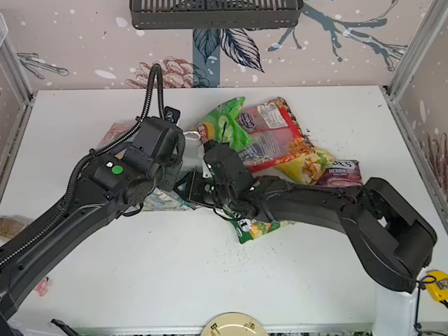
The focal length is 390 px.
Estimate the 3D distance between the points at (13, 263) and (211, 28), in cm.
84.8
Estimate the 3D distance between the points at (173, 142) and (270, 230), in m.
0.435
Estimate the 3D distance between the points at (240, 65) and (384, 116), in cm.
46.3
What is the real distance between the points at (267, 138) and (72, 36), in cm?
62.2
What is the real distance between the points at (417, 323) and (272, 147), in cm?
51.1
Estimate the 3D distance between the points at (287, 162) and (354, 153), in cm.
21.7
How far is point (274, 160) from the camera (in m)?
1.006
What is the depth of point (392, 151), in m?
1.084
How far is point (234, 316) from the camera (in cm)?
80.4
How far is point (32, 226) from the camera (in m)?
0.475
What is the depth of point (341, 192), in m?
0.564
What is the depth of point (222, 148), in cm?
77.0
